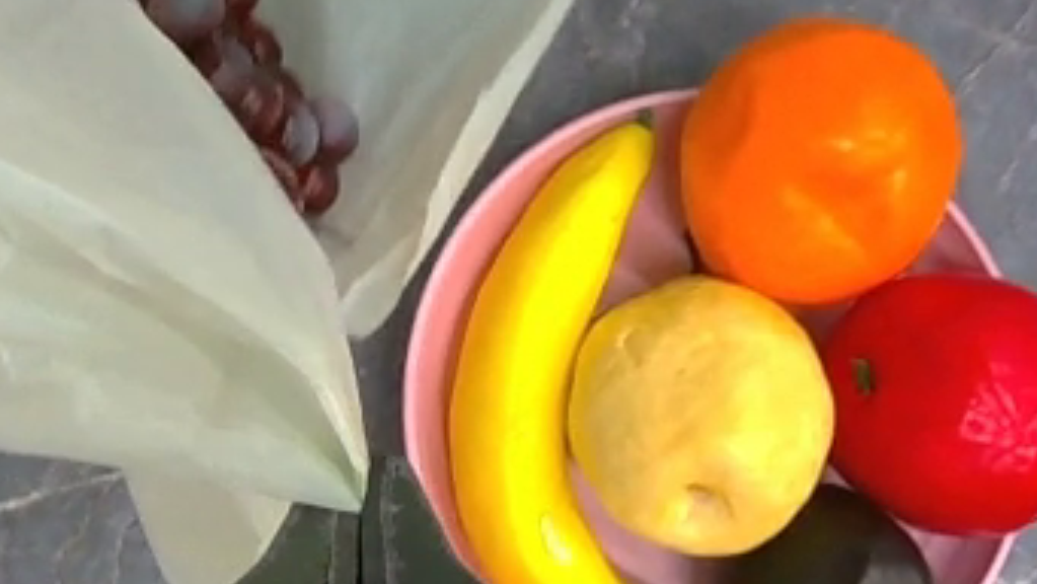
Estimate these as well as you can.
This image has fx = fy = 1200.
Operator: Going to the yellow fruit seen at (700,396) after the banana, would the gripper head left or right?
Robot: right
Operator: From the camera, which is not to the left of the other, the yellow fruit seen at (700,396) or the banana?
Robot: the yellow fruit
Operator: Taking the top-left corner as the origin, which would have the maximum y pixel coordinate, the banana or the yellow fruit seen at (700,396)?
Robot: the banana
